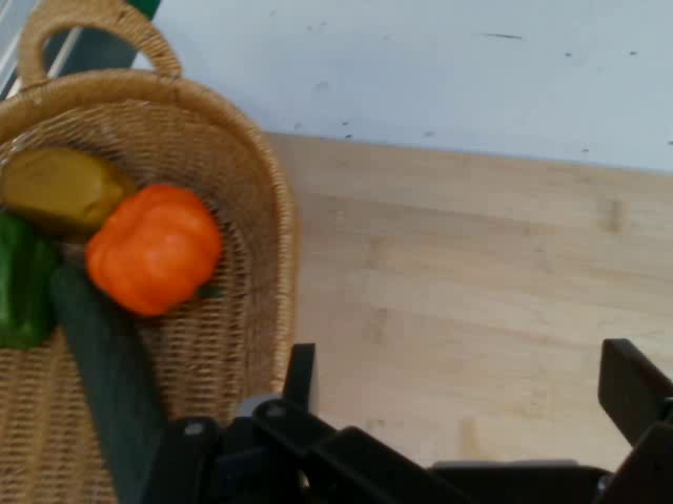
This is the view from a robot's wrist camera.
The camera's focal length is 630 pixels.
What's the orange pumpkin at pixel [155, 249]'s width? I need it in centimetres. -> It's about 7.7 centimetres across.
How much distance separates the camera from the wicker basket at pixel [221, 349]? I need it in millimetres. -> It's about 400 millimetres away.
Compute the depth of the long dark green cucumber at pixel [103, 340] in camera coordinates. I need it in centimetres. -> It's roughly 36.6 centimetres from the lens.
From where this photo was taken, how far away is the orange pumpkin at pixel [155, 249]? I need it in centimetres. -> It's 35.9 centimetres away.
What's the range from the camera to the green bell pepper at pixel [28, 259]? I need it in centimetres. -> It's roughly 40.4 centimetres from the lens.
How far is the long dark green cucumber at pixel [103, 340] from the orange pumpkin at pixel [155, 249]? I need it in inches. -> Roughly 2.4 inches in a straight line.
